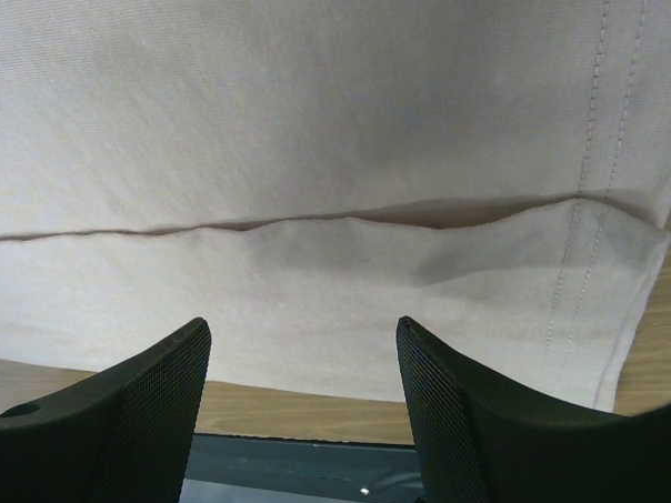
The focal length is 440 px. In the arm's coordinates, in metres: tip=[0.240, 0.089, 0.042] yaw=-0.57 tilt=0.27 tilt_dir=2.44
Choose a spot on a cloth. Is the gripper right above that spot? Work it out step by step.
Cloth: at (301, 300)
Going straight down, the gripper lands at: (322, 264)
Gap right in the picture: about -0.009 m
Gap up in the picture: about -0.026 m
Picture right, in the arm's axes = (cos(yaw), sin(yaw)) = (cos(-0.57), sin(-0.57)) = (0.842, -0.540)
Picture up, in the arm's axes = (-sin(yaw), cos(yaw)) = (0.540, 0.842)
Move = gap right * picture right + gap up * picture up = -0.009 * (0.842, -0.540) + (-0.026) * (0.540, 0.842) = (-0.022, -0.017) m
Target = tip + move = (0.240, 0.089) + (-0.022, -0.017) = (0.218, 0.072) m
Distance to move = sqrt((-0.022)^2 + (-0.017)^2) = 0.028 m
Lined up (within 0.02 m)? 0.028 >= 0.02, so no
